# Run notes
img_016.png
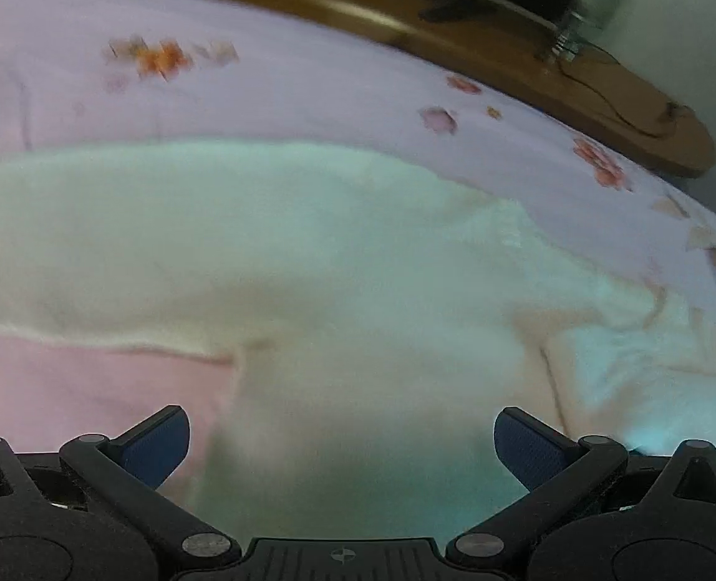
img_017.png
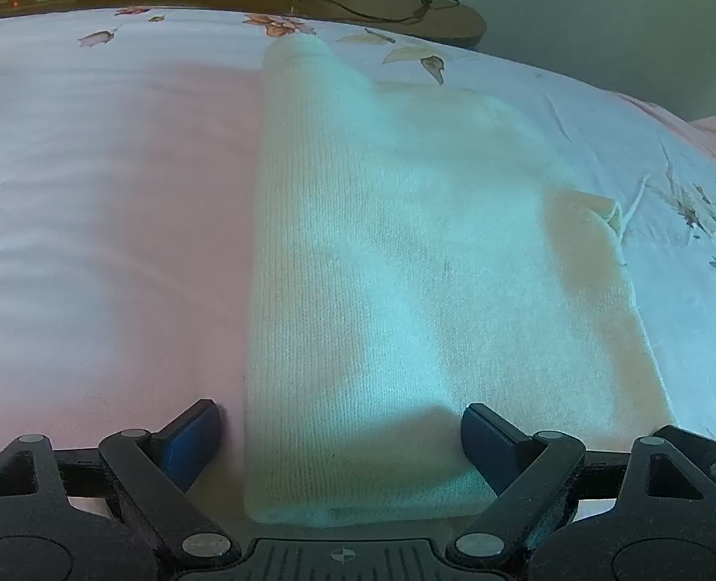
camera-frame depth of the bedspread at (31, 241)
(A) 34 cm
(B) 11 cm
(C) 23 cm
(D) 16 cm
(D) 16 cm
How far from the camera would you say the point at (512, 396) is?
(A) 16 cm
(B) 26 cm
(A) 16 cm
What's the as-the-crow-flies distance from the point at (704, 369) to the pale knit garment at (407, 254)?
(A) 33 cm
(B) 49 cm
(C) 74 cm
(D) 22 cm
(D) 22 cm
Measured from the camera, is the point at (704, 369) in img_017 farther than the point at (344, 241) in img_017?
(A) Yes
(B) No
(A) Yes
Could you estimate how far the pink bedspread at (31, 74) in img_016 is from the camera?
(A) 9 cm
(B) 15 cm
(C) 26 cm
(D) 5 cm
(C) 26 cm
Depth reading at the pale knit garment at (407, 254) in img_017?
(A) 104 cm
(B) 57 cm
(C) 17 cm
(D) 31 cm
(C) 17 cm
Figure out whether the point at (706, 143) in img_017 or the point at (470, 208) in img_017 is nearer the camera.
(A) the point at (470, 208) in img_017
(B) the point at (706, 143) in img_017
(A) the point at (470, 208) in img_017
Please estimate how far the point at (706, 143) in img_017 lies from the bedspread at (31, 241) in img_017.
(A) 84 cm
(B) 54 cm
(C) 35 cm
(A) 84 cm
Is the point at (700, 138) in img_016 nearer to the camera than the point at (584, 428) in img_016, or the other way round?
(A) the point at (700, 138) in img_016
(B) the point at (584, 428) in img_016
(B) the point at (584, 428) in img_016
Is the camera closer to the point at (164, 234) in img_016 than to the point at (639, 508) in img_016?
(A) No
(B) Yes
(A) No
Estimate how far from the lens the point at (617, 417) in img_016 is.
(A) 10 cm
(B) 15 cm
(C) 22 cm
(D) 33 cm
(C) 22 cm
